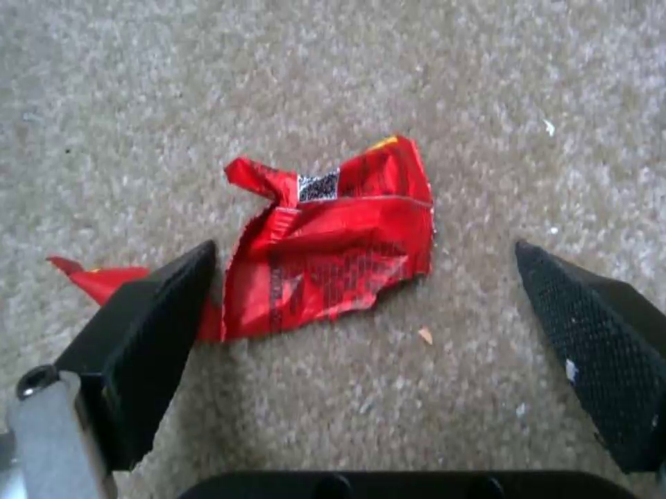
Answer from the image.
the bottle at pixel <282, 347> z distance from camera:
no bottle in this image
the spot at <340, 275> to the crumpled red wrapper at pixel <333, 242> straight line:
0.9 centimeters
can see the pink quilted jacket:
nope
